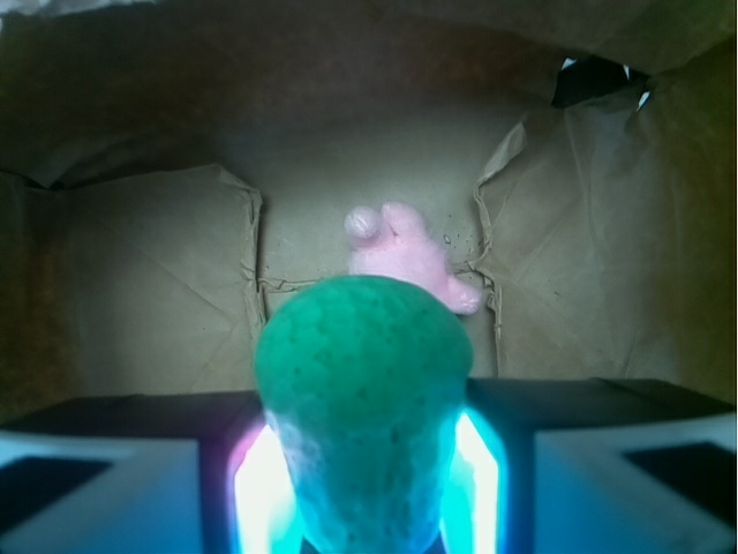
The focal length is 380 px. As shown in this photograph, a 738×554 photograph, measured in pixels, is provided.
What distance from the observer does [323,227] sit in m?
0.17

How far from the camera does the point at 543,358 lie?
0.17 meters

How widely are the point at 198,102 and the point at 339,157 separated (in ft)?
0.21

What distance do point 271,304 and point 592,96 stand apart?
0.17 meters

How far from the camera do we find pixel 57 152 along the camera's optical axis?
5.56 inches

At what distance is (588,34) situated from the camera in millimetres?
101

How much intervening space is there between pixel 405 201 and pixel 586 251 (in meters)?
0.09

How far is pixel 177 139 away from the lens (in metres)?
0.16

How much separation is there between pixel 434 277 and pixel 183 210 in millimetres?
112

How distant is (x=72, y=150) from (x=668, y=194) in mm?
237

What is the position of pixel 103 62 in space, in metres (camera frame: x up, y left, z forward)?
(0.070, 0.079, 0.113)

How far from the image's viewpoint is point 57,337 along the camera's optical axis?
6.39 inches

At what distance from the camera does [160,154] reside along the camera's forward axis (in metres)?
0.17

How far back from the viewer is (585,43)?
0.11m

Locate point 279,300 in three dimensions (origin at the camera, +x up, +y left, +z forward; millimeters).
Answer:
(-8, 32, 170)

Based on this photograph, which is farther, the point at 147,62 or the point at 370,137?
the point at 370,137

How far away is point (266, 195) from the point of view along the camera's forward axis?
172 mm

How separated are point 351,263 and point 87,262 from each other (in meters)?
0.12

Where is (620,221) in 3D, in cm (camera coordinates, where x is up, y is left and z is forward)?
(2.7, -11.7, 15.9)

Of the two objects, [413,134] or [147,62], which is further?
[413,134]
